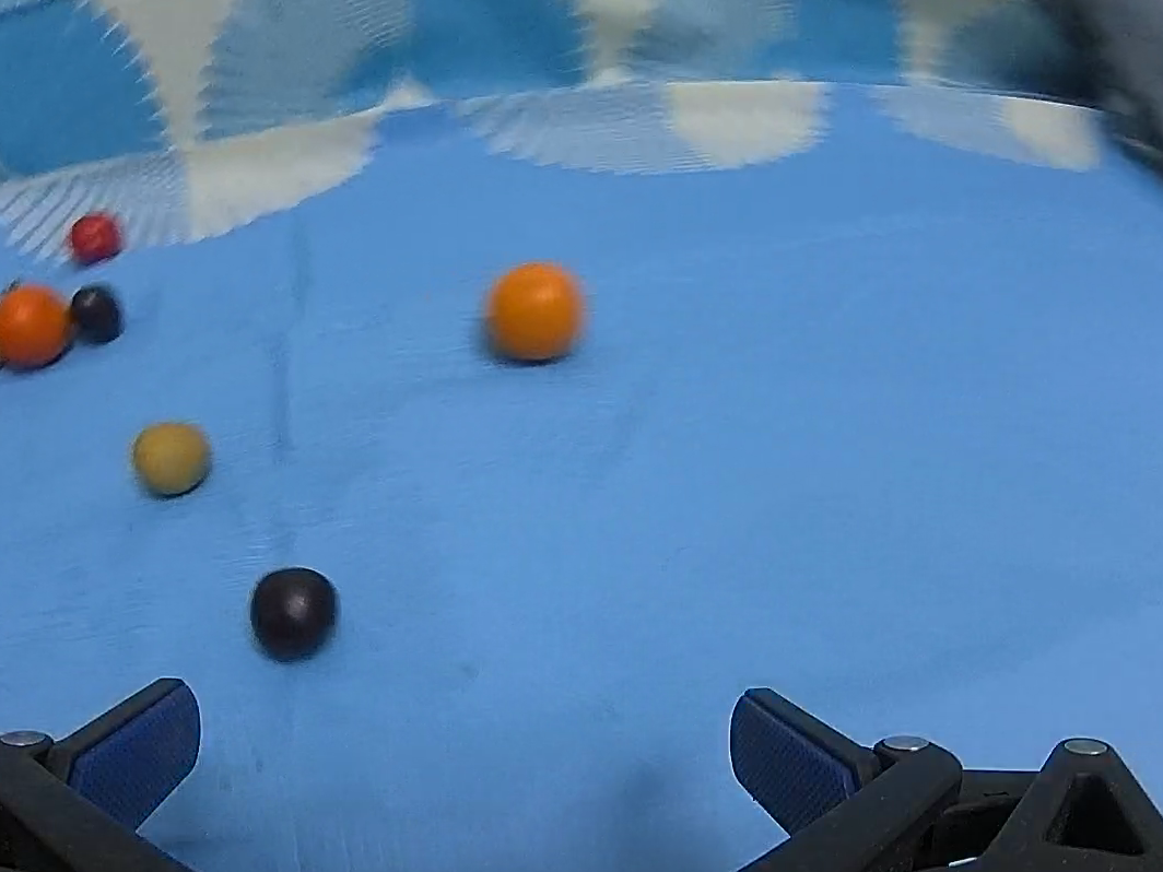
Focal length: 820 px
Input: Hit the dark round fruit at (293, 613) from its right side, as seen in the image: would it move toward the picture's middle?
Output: no
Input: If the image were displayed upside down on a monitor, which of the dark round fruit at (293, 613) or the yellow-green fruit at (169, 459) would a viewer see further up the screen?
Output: the dark round fruit
